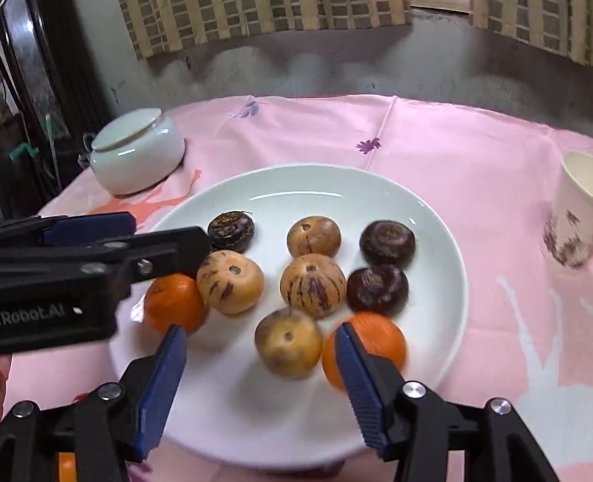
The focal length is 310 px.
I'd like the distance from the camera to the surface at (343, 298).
0.193 metres
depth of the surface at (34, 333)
0.061 metres
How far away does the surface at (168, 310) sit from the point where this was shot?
0.190 metres
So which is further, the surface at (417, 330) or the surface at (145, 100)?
the surface at (145, 100)
